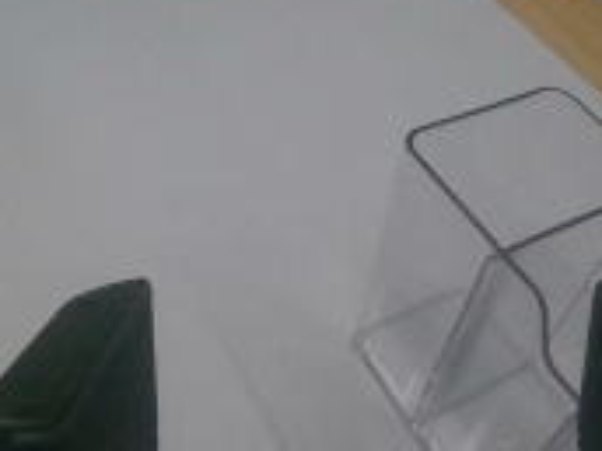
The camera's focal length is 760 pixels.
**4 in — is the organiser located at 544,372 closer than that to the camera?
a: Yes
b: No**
b: No

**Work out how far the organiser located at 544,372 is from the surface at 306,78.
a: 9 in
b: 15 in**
a: 9 in

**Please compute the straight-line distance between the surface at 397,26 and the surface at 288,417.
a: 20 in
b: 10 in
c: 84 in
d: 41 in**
b: 10 in

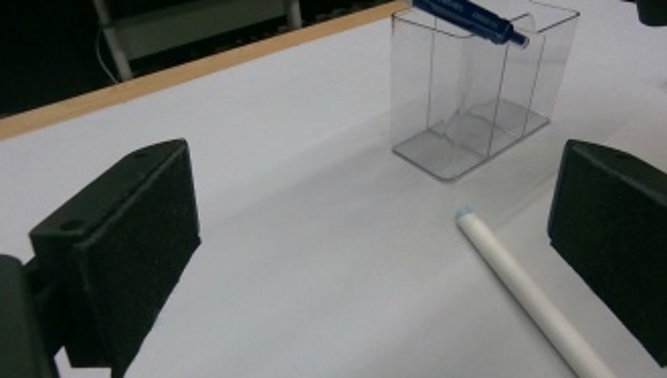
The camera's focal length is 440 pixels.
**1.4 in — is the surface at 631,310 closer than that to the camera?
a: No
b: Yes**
a: No

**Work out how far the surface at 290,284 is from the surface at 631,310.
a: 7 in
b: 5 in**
a: 7 in

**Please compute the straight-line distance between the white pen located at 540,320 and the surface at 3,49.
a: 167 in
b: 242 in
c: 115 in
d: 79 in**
d: 79 in

